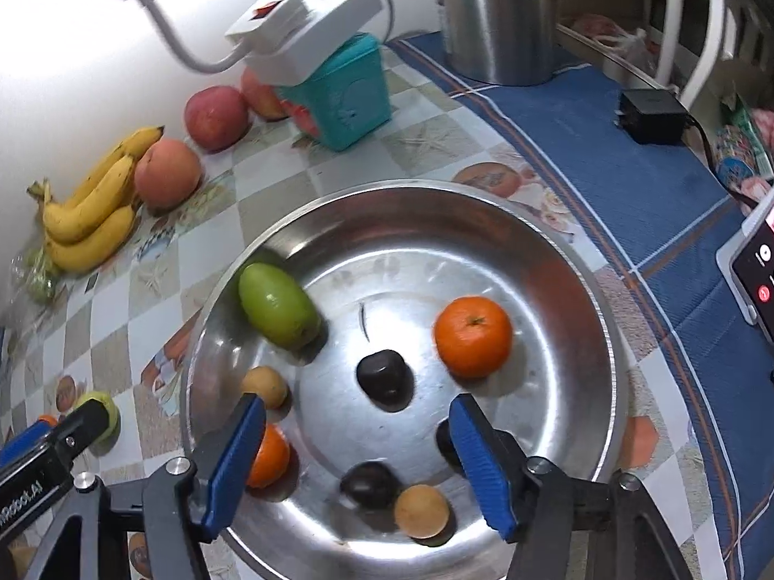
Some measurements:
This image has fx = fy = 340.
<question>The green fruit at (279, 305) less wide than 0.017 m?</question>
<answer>no</answer>
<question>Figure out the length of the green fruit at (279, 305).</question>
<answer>Best guess, 6.1 cm.</answer>
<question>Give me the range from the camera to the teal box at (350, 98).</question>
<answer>The teal box at (350, 98) sits about 22.5 cm away.</answer>
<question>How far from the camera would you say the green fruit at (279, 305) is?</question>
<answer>That's 18.1 cm.</answer>
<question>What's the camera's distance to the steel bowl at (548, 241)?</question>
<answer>I'd estimate 15.3 cm.</answer>
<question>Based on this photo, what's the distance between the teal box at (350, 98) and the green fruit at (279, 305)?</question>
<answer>I get 17.2 cm.</answer>
